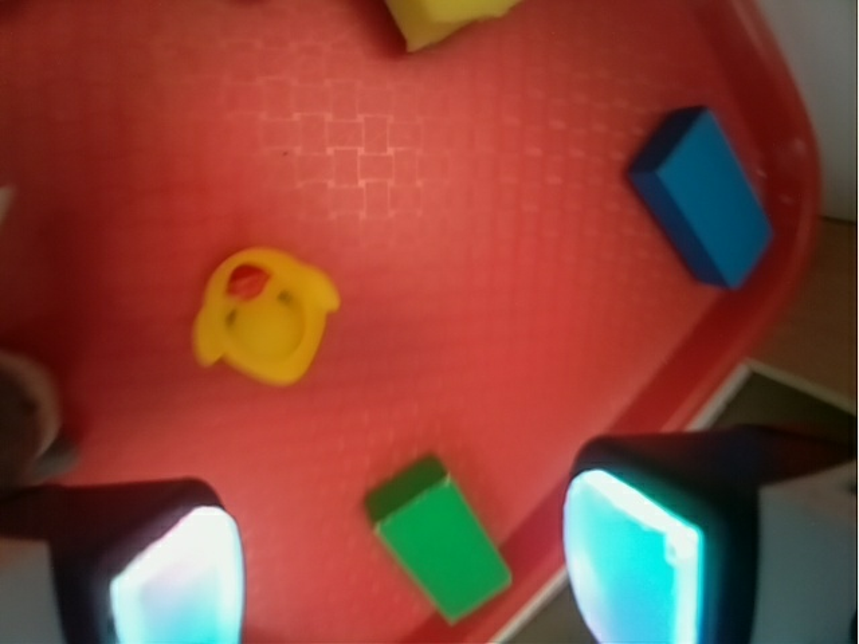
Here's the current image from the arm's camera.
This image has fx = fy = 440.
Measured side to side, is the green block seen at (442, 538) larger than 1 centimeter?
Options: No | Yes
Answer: Yes
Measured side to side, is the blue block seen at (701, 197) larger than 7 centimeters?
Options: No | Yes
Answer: No
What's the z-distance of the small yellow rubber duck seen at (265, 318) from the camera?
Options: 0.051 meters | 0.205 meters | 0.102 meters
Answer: 0.102 meters
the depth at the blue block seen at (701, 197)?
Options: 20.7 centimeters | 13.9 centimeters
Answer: 13.9 centimeters
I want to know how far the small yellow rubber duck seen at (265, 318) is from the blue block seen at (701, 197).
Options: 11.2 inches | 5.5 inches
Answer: 5.5 inches
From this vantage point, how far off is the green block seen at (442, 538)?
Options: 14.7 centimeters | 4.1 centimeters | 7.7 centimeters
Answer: 14.7 centimeters
